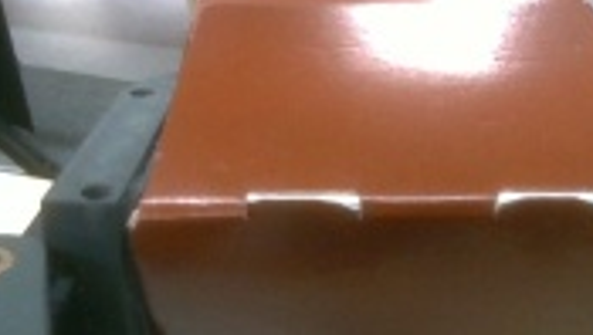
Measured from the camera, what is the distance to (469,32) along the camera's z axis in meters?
0.092

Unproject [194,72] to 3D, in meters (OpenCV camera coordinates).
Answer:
(-0.012, -0.011, 0.086)

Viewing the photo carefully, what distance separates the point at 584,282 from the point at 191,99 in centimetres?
4.5

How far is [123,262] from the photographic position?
7.5cm

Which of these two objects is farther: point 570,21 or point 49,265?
point 570,21

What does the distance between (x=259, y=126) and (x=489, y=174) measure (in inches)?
0.94

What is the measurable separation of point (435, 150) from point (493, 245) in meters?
0.011

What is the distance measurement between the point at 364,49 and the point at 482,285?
0.032 meters

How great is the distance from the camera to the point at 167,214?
0.228ft

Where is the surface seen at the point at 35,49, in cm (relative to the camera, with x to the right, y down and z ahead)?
(-73.9, -33.8, 208.6)

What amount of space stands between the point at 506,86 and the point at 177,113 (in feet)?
0.121

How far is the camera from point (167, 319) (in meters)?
0.078

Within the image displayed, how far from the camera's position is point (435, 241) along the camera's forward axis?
7.1 cm

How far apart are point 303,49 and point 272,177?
2.4cm

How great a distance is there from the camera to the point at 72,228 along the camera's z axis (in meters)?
0.073

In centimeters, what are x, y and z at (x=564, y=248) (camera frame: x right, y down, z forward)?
(2.6, 0.8, 7.2)

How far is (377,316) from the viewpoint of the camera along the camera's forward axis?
0.077 meters

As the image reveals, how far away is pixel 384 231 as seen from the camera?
7.0 centimetres

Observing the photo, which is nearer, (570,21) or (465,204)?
(465,204)

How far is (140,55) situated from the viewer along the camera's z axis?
6.581ft

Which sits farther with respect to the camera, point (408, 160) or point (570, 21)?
point (570, 21)
